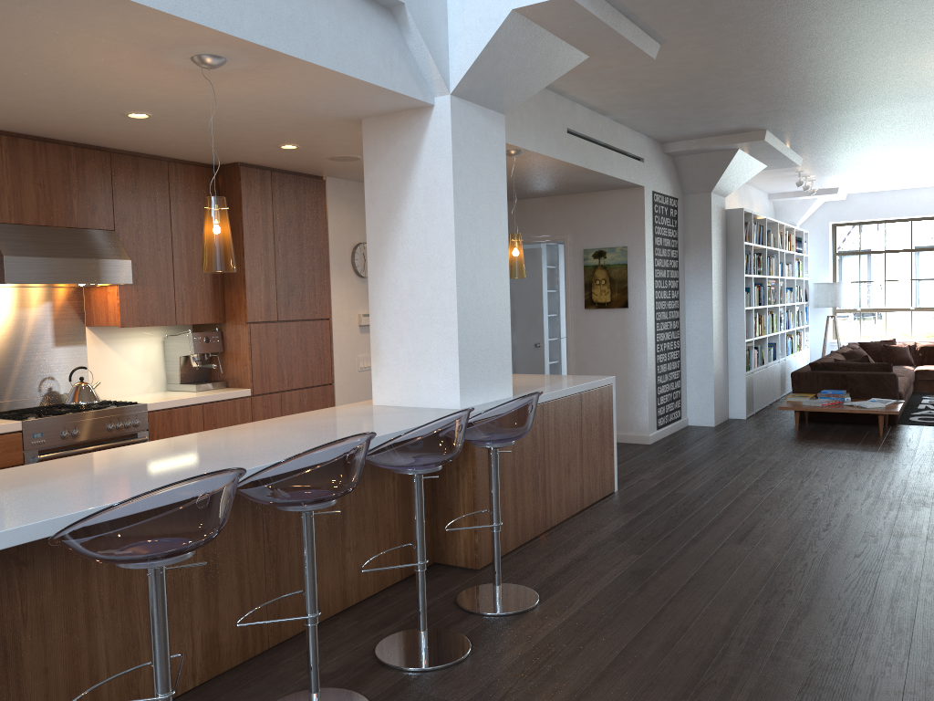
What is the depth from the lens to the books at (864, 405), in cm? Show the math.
Opposite edges: (843, 403), (891, 403)
Actual size parallel to the image plane ≈ 47.9 cm
Apparent size = 891 - 843 = 48 px
Focal length ≈ 810 px
Distance from the camera = focal length * actual size / apparent size = 810 * 47.9 / 48 = 808.3 cm
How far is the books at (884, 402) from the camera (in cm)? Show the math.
Opposite edges: (869, 399), (902, 402)
Actual size parallel to the image plane ≈ 35.0 cm
Apparent size = sqrt((902 - 869)^2 + (402 - 399)^2) = 33 px
Distance from the camera = focal length * actual size / apparent size = 810 * 35.0 / 33 = 859.1 cm
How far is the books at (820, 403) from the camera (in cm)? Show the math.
Opposite edges: (803, 402), (842, 403)
Actual size parallel to the image plane ≈ 40.5 cm
Apparent size = sqrt((842 - 803)^2 + (403 - 402)^2) = 39 px
Distance from the camera = focal length * actual size / apparent size = 810 * 40.5 / 39 = 841.2 cm
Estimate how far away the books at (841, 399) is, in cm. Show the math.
Opposite edges: (818, 398), (850, 396)
Actual size parallel to the image plane ≈ 34.5 cm
Apparent size = sqrt((850 - 818)^2 + (398 - 396)^2) = 32 px
Distance from the camera = focal length * actual size / apparent size = 810 * 34.5 / 32 = 873.3 cm
